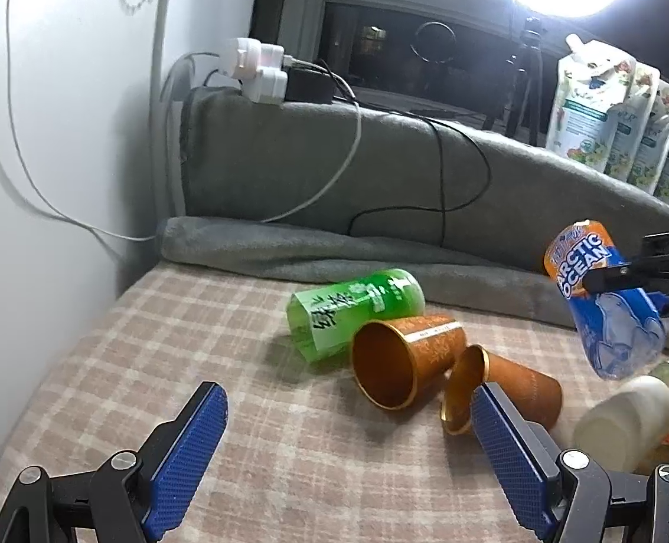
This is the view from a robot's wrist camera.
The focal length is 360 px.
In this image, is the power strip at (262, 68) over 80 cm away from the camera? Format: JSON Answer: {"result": false}
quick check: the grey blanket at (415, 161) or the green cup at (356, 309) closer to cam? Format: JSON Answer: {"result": "green cup"}
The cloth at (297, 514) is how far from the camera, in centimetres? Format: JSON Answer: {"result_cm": 18.4}
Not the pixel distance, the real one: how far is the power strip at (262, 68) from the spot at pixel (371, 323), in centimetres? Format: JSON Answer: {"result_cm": 29.7}
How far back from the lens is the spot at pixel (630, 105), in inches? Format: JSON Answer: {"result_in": 15.4}
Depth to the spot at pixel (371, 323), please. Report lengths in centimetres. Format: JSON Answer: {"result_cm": 27.1}
